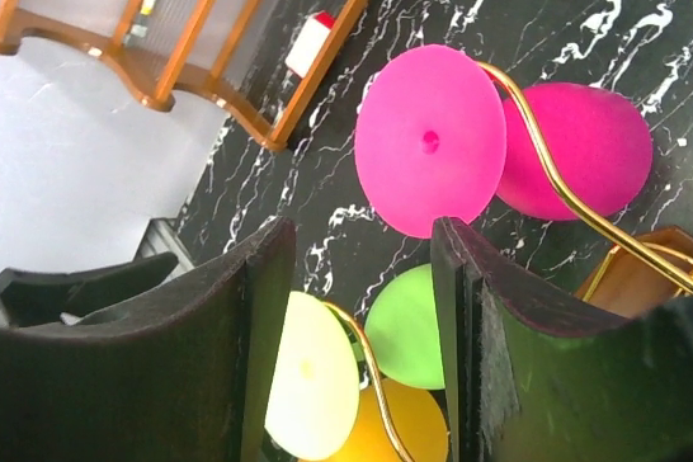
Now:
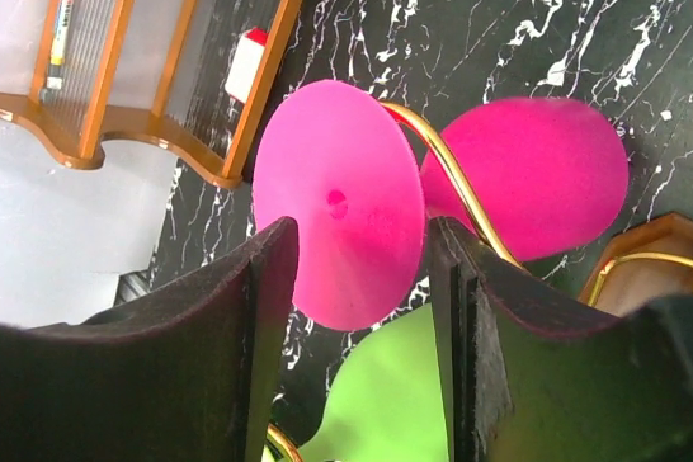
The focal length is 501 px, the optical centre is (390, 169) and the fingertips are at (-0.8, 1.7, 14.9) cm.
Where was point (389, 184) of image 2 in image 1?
[479, 129]
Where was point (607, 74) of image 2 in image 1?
[636, 99]
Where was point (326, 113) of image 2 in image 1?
[430, 72]
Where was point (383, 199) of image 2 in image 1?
[473, 141]
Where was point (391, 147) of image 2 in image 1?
[485, 101]
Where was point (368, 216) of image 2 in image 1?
[457, 152]
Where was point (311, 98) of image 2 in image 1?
[416, 60]
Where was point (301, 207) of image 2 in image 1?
[397, 143]
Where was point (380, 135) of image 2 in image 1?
[476, 91]
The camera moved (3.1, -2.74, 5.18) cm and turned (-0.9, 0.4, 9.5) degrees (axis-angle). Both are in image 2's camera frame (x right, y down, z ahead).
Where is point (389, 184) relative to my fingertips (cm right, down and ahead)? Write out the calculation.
Match in image 1: (479, 129)
Lens distortion: small
Corrected for the turn = (479, 129) rotated by (0.9, -0.4, -9.5) degrees = (467, 107)
Shift in x = 467 - 389 = 78 px
Pixels from centre = 467 - 390 = 77 px
Depth = (focal length * move right - pixels from centre * move ahead) / shift = (501 * 3.1 - 77 * 5.18) / 78 = (1553.1 - 398.86) / 78 = 1154.24 / 78 = 14.8 cm
Right of the camera = (x - centre x) * depth / focal length = (389 - 390) * 14.8 / 501 = 0.0 cm
Down from the camera = (y - centre y) * depth / focal length = (184 - 169) * 14.8 / 501 = 0.4 cm
Offset = (right, down, depth) - fingertips = (0.0, 0.4, 14.8) - (-0.8, 1.7, 14.9) = (0.8, -1.3, -0.1) cm
Between the fingers? maybe
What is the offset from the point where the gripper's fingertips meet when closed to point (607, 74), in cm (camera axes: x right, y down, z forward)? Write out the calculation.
Match in image 1: (636, 99)
Lens distortion: small
Corrected for the turn = (636, 99) rotated by (0.9, -0.4, -9.5) degrees = (617, 52)
Shift in y = 52 - 74 = -22 px
Pixels from centre = 52 - 169 = -117 px
Depth = (focal length * move down - pixels from centre * move ahead) / shift = (501 * (-2.74) - (-117) * 5.18) / (-22) = (-1372.74 - (-606.06)) / (-22) = -766.68 / (-22) = 34.8 cm
Right of the camera = (x - centre x) * depth / focal length = (607 - 390) * 34.8 / 501 = 15.1 cm
Down from the camera = (y - centre y) * depth / focal length = (74 - 169) * 34.8 / 501 = -6.6 cm
Offset = (right, down, depth) - fingertips = (15.1, -6.6, 34.8) - (-0.8, 1.7, 14.9) = (15.9, -8.3, 19.9) cm
Between the fingers? no
